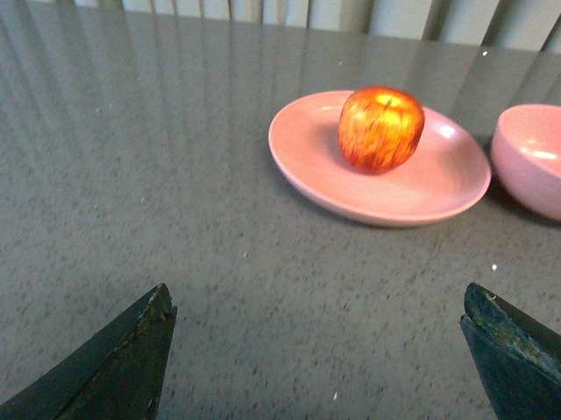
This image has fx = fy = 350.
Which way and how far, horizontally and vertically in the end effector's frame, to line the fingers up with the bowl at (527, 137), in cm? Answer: You'd move 23.0 centimetres to the right and 3.3 centimetres down.
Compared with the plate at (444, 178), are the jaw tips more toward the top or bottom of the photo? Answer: The jaw tips are closer to the bottom edge than the plate at (444, 178).
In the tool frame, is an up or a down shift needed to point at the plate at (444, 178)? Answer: Move down.
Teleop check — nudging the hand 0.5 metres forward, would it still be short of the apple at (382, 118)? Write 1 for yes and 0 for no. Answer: 0
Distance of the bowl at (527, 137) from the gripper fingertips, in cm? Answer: 34.1 centimetres in a straight line.
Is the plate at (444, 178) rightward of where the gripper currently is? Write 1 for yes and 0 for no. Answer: 1
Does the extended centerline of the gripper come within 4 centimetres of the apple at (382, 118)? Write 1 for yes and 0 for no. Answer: 0
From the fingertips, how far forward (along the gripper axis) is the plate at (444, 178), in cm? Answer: Estimated 21.3 centimetres.
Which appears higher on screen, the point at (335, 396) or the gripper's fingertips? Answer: The gripper's fingertips are higher in the picture.
